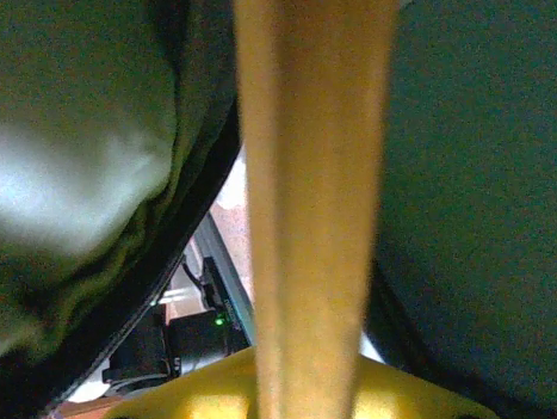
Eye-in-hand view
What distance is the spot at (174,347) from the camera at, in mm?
The spot at (174,347) sits 507 millimetres from the camera.
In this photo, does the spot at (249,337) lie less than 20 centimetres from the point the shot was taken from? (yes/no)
no
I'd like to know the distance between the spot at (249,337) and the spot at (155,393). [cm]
The distance separating the spot at (249,337) and the spot at (155,393) is roughly 45.2 centimetres.
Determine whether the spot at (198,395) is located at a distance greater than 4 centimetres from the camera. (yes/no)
yes
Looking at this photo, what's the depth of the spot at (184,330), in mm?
The z-distance from the camera to the spot at (184,330) is 518 millimetres.
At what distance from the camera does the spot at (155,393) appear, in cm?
The estimated depth of the spot at (155,393) from the camera is 7.1 centimetres.
